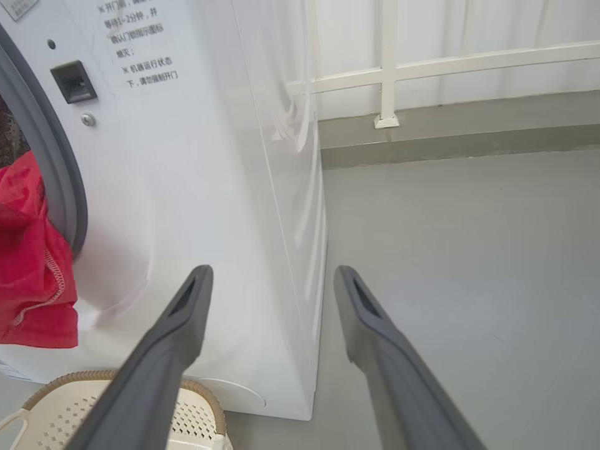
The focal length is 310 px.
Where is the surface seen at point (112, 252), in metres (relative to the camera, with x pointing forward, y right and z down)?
(0.263, -0.174, 0.025)

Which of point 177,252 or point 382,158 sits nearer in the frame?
point 177,252

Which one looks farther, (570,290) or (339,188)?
(339,188)

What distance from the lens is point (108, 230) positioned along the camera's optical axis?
0.248 metres

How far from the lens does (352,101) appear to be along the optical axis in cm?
116.6

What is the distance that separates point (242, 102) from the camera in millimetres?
185

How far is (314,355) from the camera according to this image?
457 mm

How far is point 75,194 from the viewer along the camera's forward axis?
230mm

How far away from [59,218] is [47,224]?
11 millimetres

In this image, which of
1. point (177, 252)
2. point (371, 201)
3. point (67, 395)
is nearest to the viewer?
point (177, 252)

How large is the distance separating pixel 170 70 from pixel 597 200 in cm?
96.4

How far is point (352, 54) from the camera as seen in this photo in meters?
1.056

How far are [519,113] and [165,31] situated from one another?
3.896 ft

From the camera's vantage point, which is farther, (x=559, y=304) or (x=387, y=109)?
(x=387, y=109)

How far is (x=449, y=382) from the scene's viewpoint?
18.25 inches

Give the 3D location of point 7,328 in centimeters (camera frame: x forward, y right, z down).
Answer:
(20.6, -23.2, 8.1)

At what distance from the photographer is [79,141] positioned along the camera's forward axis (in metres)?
0.199

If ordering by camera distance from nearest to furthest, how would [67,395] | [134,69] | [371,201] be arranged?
[134,69] → [67,395] → [371,201]

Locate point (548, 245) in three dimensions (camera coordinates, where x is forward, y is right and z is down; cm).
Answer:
(66.3, 50.8, 4.4)

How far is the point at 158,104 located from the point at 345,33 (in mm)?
1038

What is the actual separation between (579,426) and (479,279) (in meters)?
0.273

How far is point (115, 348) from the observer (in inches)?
13.63

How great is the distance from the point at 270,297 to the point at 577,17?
3.880ft
